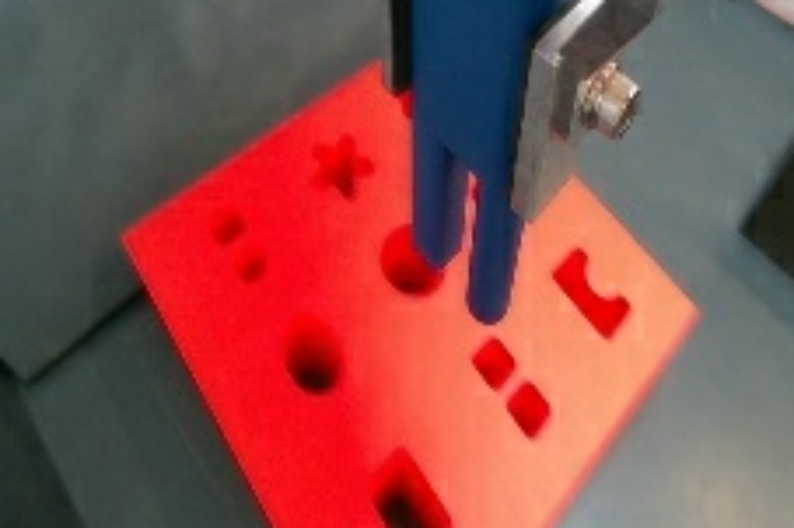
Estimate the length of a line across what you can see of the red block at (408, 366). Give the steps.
Actual span ≈ 23.3 cm
Endpoints: (246, 475), (621, 225)
Apparent span = sqrt((621 - 246)^2 + (475 - 225)^2) = 451 px
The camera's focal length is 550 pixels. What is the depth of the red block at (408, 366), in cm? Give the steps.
Depth = focal length * actual span / apparent span = 550 * 23.3 / 451 = 28.4 cm
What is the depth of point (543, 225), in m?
0.328
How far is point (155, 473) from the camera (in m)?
0.289
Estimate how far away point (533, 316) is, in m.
0.300
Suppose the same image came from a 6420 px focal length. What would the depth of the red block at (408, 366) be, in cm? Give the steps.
Depth = focal length * actual span / apparent span = 6420 * 23.3 / 451 = 331.7 cm
